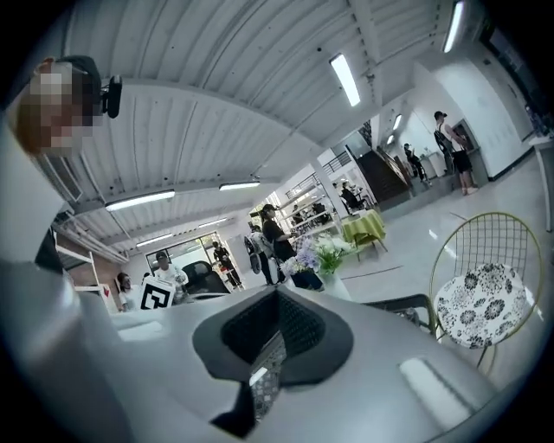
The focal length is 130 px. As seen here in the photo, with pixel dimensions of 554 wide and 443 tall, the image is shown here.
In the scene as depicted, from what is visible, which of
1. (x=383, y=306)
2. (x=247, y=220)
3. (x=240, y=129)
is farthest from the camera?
(x=247, y=220)

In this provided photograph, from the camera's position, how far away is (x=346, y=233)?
201.0cm

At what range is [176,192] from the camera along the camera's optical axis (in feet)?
7.396

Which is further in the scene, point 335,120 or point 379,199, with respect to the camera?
point 379,199

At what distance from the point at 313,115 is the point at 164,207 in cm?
393.2

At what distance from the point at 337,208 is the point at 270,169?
7.519 ft

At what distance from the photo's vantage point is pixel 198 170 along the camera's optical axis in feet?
7.665

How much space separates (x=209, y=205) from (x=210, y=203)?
108 millimetres

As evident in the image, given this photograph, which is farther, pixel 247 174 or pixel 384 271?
pixel 247 174

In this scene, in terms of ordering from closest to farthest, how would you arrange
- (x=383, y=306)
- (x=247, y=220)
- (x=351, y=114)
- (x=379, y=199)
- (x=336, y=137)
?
(x=383, y=306) → (x=351, y=114) → (x=336, y=137) → (x=379, y=199) → (x=247, y=220)

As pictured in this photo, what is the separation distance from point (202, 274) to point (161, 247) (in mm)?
5181

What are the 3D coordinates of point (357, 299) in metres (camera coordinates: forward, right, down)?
(1.226, 0.933, 0.897)

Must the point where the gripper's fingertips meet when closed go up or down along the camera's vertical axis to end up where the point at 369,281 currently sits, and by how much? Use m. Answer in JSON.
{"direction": "down", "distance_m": 0.721}

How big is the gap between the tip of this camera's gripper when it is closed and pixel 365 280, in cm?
193.1

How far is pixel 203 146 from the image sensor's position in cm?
185.1

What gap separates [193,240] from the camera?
209.27 inches

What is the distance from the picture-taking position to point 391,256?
1548 millimetres

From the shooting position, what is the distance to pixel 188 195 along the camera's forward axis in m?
2.877

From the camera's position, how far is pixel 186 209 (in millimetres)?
3480

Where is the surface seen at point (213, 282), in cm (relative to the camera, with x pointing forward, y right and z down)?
(113.4, -61.6, 59.3)

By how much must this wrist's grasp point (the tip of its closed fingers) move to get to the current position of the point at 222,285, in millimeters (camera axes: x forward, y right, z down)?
(1077, -533, 594)

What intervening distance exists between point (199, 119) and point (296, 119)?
1.789 metres

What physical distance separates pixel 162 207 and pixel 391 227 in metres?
5.487

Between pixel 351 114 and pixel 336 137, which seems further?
pixel 336 137

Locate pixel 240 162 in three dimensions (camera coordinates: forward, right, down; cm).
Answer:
(278.9, -83.6, -136.9)

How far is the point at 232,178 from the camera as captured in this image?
3289 millimetres

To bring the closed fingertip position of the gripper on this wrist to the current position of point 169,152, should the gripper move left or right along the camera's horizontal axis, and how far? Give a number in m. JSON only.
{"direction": "left", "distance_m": 1.650}
